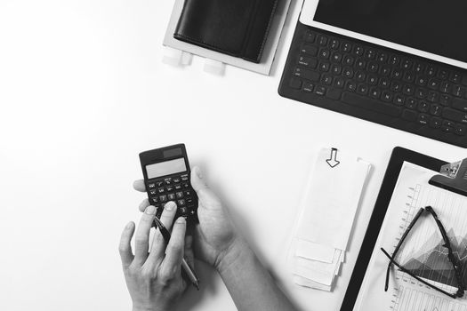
The span of the eyeglasses from edge to edge is 135 millimeters.
From one end to the other, the keyboard key at column 371, row 104 is roughly 97 millimeters.
The true length of the pen, not its pixel size, is 131 millimeters.
Measured from the camera, the keyboard key at column 371, row 104 is 1054 millimeters away.
